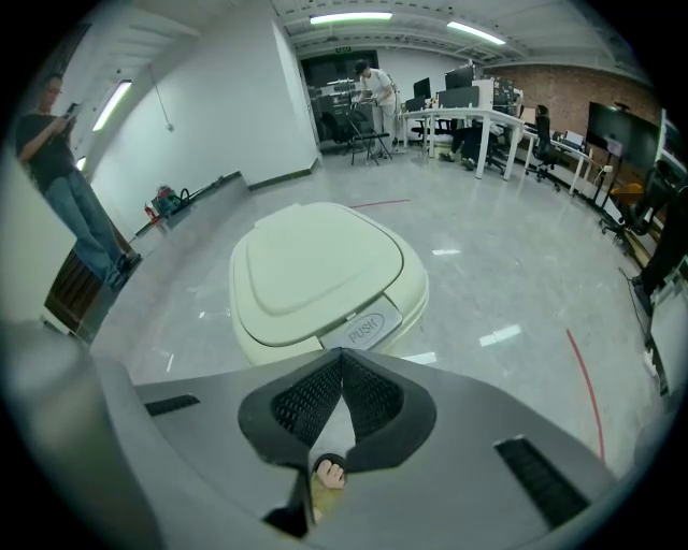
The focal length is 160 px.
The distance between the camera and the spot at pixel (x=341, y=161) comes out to 2.463m.
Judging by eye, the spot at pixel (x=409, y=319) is 0.143m from the camera.
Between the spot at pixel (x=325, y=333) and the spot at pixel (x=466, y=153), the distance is 2.540m.
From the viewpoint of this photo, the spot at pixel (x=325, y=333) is 0.131m away.
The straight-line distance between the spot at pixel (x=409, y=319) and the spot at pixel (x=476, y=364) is 0.450m.
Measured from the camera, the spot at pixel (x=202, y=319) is 0.624m away.
